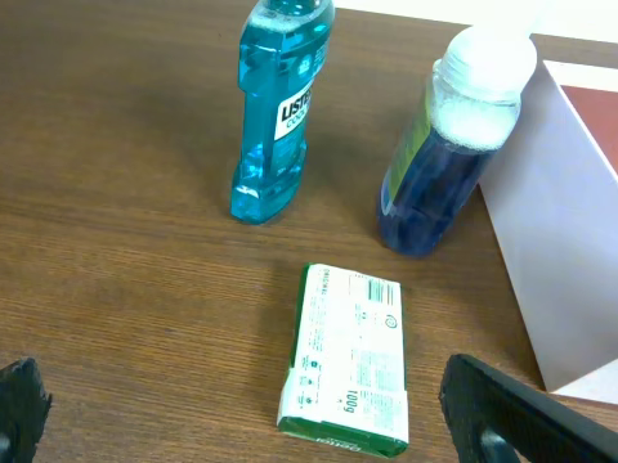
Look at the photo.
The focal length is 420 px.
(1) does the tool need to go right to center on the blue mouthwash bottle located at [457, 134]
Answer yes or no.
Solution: yes
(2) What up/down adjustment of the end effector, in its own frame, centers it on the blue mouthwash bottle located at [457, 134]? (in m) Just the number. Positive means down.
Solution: -0.024
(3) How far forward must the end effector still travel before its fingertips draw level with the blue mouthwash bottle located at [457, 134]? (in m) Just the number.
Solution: 0.142
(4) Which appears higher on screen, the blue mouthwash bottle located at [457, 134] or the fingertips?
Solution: the blue mouthwash bottle located at [457, 134]
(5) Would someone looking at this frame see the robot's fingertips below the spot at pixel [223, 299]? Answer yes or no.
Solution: yes
